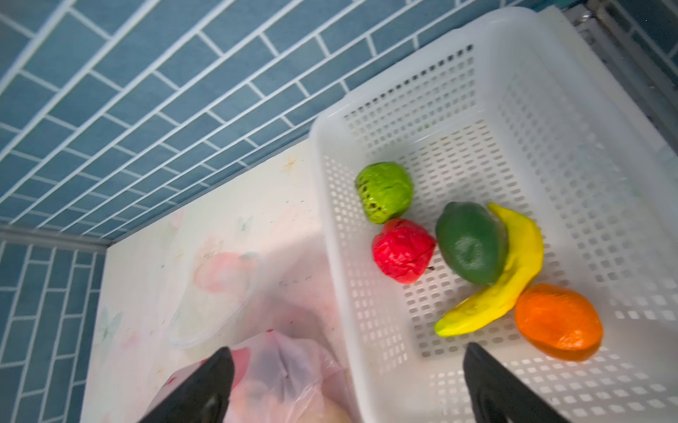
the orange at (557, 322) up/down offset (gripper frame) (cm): down 8.0
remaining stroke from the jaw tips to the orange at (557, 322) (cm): 8.7
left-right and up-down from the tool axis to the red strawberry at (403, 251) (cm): right 6.7; down 6.1
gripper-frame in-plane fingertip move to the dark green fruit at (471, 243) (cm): right 13.1; down 4.2
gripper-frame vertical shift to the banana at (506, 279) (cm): down 7.5
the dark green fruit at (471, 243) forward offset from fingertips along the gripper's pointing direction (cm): 14.5
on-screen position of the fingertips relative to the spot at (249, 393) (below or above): above
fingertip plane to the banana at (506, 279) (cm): 13.4
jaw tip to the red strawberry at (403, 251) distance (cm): 18.4
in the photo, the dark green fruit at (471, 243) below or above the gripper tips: above
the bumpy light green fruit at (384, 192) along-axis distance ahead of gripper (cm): 21.1
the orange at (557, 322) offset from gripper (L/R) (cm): right 18.8
